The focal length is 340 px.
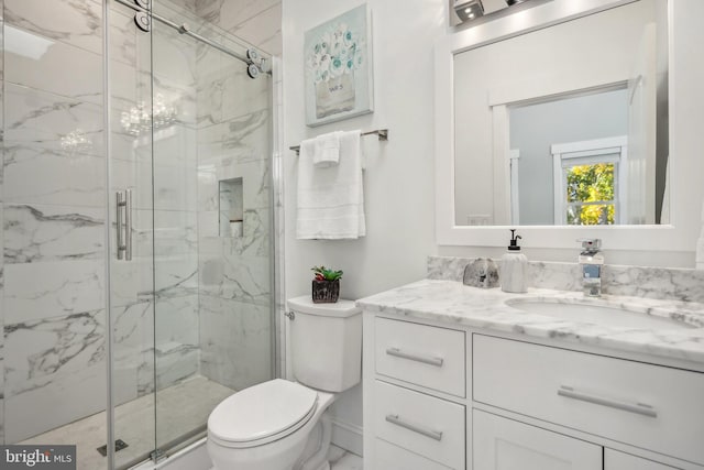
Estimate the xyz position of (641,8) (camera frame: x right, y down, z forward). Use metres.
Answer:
(0.89, -0.70, 1.06)

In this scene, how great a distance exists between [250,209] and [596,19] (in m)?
1.62

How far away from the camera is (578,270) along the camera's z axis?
1.13 m

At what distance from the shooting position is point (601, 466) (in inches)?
27.4

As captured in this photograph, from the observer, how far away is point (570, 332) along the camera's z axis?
717 millimetres

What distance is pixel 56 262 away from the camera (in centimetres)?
178

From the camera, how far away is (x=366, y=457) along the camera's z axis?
1.04 m

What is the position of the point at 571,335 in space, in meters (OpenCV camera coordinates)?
(0.45, 0.21, 0.71)

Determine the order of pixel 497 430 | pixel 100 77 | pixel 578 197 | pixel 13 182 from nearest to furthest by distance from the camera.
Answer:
pixel 497 430 → pixel 578 197 → pixel 13 182 → pixel 100 77

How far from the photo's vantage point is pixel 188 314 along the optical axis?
1610 mm

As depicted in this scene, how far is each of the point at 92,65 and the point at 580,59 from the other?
2.35m

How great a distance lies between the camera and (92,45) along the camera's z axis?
1910 millimetres

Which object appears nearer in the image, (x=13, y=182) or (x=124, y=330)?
(x=124, y=330)

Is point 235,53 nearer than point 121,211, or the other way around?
point 121,211

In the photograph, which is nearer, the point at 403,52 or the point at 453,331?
the point at 453,331

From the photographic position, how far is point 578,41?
3.78ft

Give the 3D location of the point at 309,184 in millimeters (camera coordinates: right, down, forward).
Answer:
(-204, -243, 1657)

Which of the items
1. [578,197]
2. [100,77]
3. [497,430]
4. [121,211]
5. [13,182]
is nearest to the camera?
[497,430]

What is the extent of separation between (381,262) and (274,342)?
0.82 metres

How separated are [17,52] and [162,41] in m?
0.81

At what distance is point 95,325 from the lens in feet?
6.24

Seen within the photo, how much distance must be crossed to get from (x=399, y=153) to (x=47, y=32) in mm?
1896

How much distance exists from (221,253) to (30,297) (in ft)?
3.13
